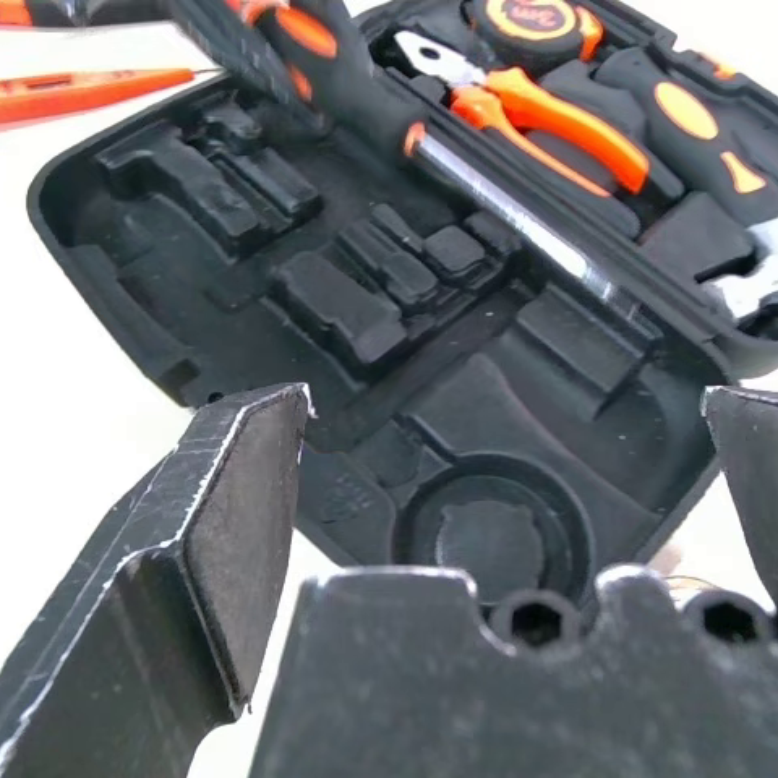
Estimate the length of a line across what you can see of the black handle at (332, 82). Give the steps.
True span ≈ 2.7 cm
Endpoints: (309, 101), (368, 55)
Apparent span = √((368 - 309)² + (101 - 55)²) = 75 px
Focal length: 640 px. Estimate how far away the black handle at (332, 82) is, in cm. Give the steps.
Distance = focal length · true span / apparent span = 640 · 2.7 / 75 = 23.0 cm
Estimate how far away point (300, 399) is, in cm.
10.5
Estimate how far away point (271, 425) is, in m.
0.086
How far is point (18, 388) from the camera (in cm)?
21.8
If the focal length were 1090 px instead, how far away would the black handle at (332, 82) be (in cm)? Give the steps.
Distance = focal length · true span / apparent span = 1090 · 2.7 / 75 = 39.2 cm
